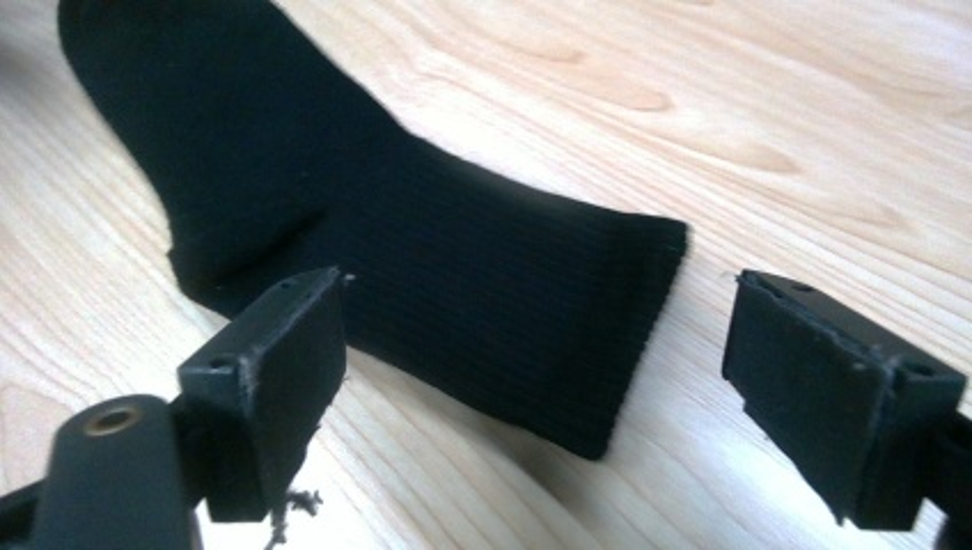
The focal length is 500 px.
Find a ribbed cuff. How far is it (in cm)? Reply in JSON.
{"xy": [459, 264], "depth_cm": 15.8}
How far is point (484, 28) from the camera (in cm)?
21.6
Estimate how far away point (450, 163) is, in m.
0.180
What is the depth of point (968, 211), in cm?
16.4
